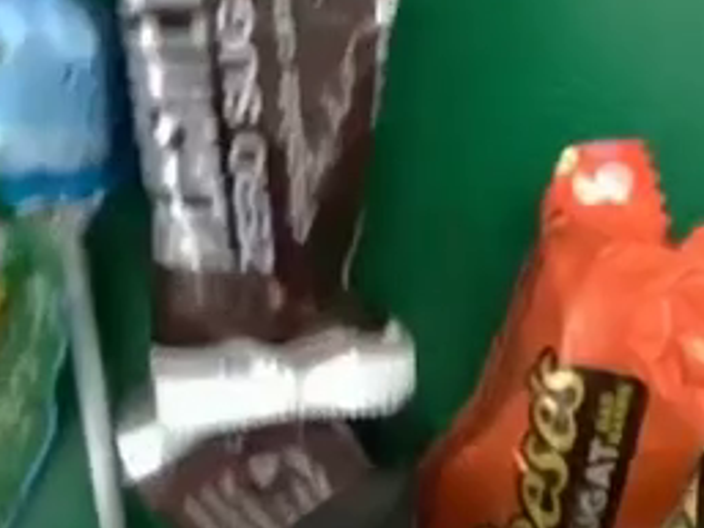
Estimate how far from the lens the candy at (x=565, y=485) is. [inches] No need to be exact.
About 4 in
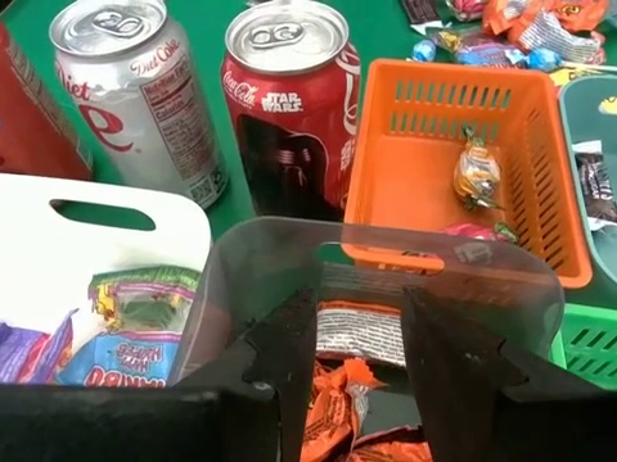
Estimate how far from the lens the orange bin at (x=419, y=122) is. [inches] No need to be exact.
About 12 in
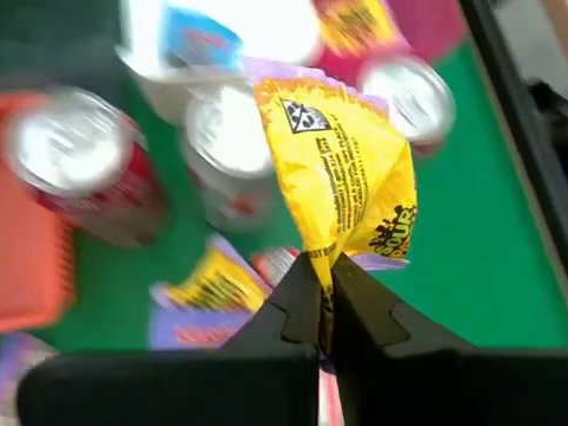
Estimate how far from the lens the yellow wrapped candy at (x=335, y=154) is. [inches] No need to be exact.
About 4 in
